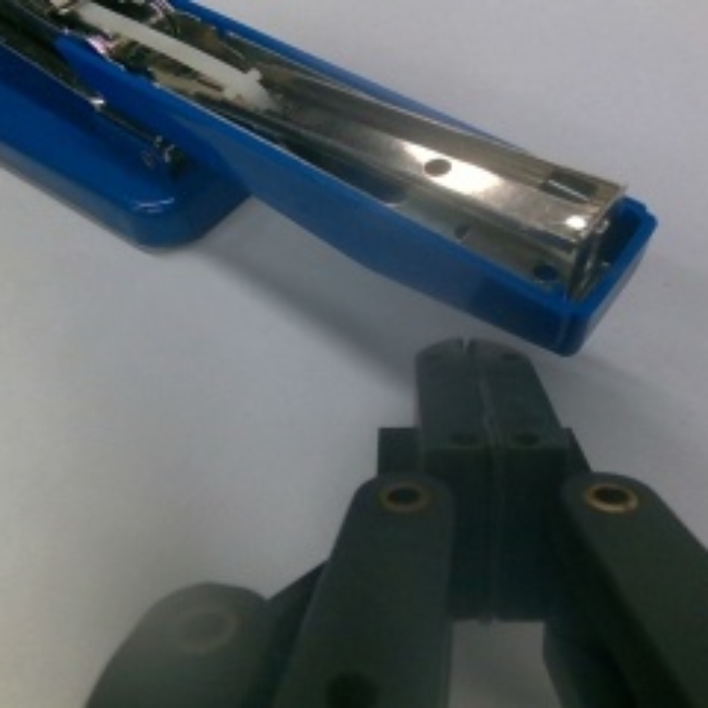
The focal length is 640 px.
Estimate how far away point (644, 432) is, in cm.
11.4
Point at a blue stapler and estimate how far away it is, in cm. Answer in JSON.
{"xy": [154, 110], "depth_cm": 11.9}
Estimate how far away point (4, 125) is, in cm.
14.3
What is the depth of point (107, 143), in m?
0.135
